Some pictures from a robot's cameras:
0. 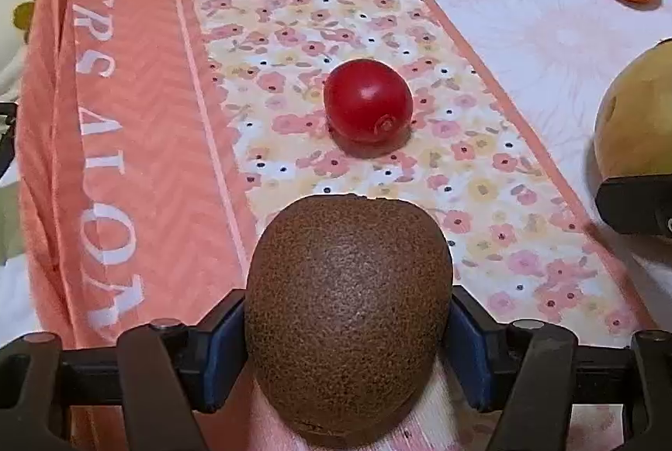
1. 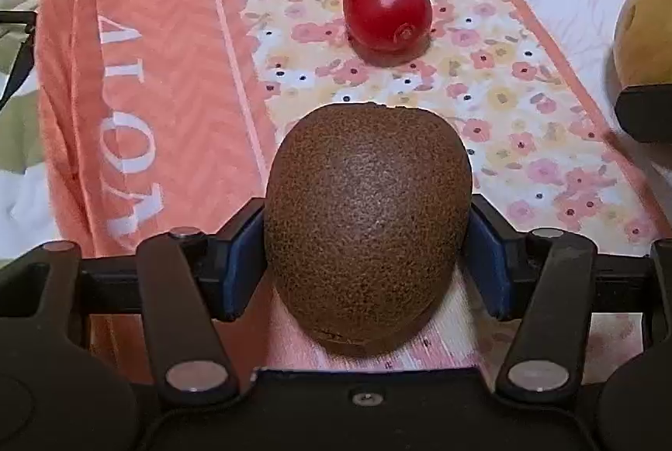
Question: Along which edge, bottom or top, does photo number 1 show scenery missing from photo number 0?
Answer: bottom

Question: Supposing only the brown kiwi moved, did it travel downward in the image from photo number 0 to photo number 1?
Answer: no

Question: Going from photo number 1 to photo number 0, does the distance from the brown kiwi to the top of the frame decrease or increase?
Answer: increase

